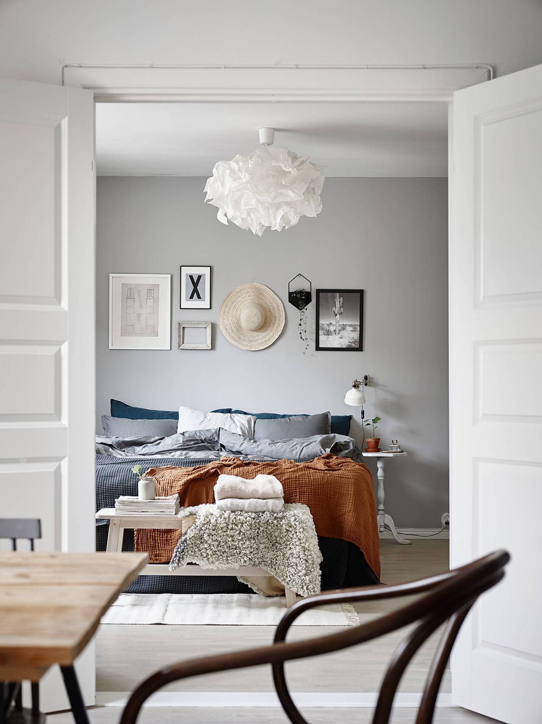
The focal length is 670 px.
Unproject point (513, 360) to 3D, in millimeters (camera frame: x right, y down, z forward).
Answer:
(844, -6, 2328)

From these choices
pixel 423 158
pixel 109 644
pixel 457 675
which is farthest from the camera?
pixel 423 158

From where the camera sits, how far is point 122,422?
543 cm

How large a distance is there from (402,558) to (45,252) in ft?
11.2

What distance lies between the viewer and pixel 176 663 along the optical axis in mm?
1010

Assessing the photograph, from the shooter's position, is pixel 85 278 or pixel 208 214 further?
pixel 208 214

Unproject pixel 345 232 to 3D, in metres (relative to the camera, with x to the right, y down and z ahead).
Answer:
(0.65, -1.12, 5.79)

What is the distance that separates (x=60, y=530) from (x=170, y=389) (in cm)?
346

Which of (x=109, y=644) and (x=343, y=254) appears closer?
(x=109, y=644)

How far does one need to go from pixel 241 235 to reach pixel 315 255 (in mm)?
664

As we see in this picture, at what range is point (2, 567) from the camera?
135 centimetres

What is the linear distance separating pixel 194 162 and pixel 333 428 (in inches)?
97.2

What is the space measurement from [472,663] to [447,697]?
0.66ft

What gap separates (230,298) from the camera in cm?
582

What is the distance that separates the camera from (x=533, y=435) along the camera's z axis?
2262 millimetres

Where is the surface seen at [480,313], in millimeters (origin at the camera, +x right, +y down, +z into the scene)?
(754, -175, 2404)

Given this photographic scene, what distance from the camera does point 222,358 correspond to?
583cm

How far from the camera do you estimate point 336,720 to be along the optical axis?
231cm

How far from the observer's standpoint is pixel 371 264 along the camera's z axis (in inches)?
227

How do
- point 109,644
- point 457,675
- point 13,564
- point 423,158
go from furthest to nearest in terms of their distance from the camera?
point 423,158 > point 109,644 > point 457,675 > point 13,564

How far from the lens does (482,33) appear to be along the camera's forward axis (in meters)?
2.50

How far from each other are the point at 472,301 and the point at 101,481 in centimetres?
242

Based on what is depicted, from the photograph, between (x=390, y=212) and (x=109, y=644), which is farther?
(x=390, y=212)
